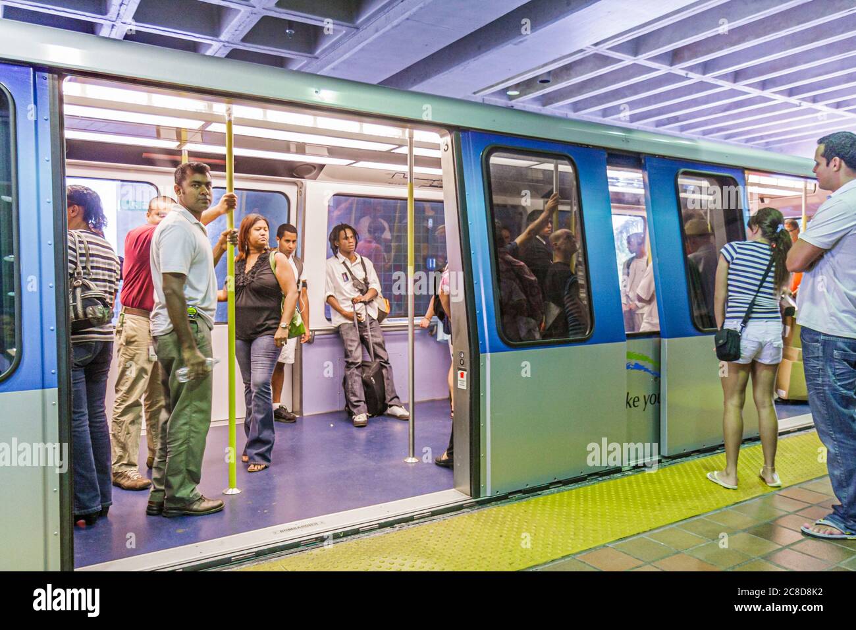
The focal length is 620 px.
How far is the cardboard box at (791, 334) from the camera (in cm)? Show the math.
Endpoints: (790, 316), (792, 346)
True size ≈ 35.5 cm
Apparent size = √((792 − 790)² + (346 − 316)²) = 30 px
Distance = focal length × true size ÷ apparent size = 620 × 35.5 ÷ 30 = 733.7 cm
